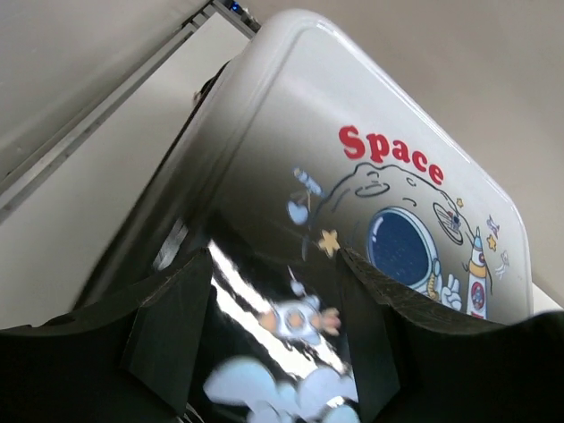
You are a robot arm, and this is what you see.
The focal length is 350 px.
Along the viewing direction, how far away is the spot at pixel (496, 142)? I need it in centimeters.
54.0cm
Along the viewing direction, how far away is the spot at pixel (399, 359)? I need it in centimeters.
6.7cm
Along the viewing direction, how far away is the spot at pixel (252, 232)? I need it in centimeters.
20.2cm
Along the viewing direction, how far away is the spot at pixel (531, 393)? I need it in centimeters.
3.7cm
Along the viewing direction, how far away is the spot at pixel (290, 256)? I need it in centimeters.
21.1cm
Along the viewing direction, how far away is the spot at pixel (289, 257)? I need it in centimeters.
21.1cm
